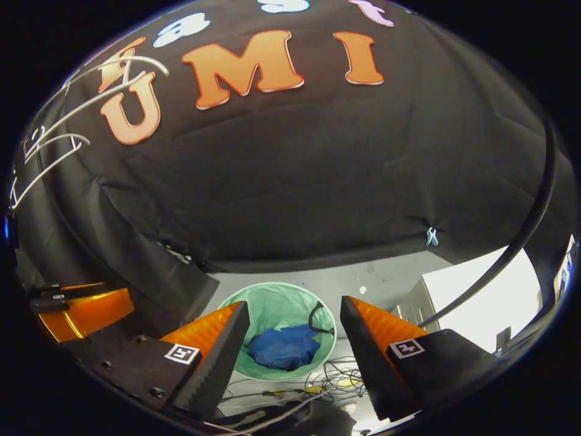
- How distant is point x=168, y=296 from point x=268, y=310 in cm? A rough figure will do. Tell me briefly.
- My estimate is 68 centimeters.
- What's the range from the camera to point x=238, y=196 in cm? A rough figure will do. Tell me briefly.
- Point x=238, y=196 sits about 81 centimeters away.
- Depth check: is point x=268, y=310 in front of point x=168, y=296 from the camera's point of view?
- Yes.
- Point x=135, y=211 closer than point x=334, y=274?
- Yes.
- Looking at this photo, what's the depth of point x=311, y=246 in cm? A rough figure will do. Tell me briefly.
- 107 centimeters.
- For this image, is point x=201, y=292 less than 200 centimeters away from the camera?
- Yes.
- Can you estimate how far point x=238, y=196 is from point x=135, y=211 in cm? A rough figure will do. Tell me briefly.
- They're about 57 centimeters apart.
